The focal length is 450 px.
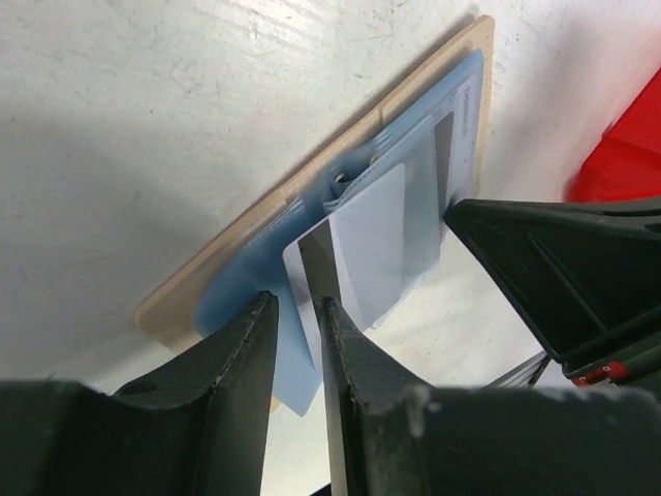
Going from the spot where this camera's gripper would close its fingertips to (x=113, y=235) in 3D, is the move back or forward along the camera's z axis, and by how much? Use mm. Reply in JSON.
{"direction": "back", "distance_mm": 38}

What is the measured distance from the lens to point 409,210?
0.184m

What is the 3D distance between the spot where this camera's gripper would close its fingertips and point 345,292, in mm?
36

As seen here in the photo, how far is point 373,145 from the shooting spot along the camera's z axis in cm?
15.3

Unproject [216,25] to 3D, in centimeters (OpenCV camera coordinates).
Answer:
(-2.7, -5.2, 10.3)

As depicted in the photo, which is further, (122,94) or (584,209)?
(584,209)

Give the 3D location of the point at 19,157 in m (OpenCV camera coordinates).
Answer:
(-0.063, -0.018, 0.087)

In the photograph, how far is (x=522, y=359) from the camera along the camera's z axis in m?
0.639

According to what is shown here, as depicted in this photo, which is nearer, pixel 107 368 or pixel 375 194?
pixel 107 368

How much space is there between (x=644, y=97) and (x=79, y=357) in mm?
432

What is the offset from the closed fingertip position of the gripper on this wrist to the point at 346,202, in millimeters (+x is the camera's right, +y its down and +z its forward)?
(16, -34, 3)

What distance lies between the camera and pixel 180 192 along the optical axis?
118 millimetres

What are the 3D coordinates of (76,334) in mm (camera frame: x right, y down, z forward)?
(-69, 23, 117)

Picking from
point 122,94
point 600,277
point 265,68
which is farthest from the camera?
point 600,277

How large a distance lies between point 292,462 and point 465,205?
0.583 feet

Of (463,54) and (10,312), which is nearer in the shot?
(10,312)

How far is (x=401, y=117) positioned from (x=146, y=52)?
85 mm

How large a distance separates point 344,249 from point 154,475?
123 mm

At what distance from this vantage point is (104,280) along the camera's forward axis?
115mm

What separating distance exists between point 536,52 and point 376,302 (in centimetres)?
14.1

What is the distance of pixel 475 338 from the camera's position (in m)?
0.406

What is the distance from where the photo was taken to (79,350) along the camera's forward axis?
4.73 inches

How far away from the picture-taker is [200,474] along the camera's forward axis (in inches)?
2.27

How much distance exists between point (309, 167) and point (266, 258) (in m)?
0.033

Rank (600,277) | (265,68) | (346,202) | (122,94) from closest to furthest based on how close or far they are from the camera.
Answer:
(122,94) → (265,68) → (346,202) → (600,277)

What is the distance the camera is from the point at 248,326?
0.109 meters

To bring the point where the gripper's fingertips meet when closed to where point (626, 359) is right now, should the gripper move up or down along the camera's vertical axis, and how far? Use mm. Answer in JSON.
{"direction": "down", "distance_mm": 24}
